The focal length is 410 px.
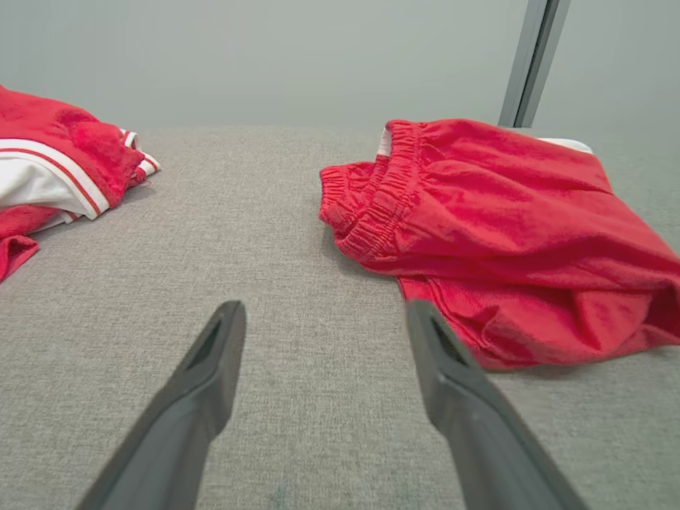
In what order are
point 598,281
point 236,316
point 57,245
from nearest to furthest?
point 236,316
point 598,281
point 57,245

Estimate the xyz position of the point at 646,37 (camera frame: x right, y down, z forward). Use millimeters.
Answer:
(494, -352, 661)

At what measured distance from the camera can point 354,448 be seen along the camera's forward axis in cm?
15.6

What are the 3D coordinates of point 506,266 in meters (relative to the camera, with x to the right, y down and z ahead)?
(0.081, 0.006, 0.198)

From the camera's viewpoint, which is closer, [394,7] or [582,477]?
[582,477]

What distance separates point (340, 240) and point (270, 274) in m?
0.044

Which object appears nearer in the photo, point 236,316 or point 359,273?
point 236,316

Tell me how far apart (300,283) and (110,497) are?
6.75 inches

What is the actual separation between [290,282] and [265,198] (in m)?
0.095

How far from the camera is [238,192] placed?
30.3cm

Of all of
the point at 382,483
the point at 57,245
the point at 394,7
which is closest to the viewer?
the point at 382,483

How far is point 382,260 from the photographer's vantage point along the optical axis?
213 mm

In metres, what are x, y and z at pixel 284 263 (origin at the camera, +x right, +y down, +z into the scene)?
(-0.032, 0.005, 0.236)

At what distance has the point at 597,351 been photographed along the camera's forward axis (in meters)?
0.165

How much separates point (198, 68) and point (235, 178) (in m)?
0.452

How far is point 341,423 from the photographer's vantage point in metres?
0.163

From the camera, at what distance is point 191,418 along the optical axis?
0.069 metres

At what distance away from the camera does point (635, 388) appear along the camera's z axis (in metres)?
0.174

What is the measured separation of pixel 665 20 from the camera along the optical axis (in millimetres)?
645

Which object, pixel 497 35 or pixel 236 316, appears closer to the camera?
pixel 236 316

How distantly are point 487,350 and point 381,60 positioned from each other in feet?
2.013

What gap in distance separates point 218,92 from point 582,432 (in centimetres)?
70.9

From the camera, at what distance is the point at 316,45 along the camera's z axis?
660mm
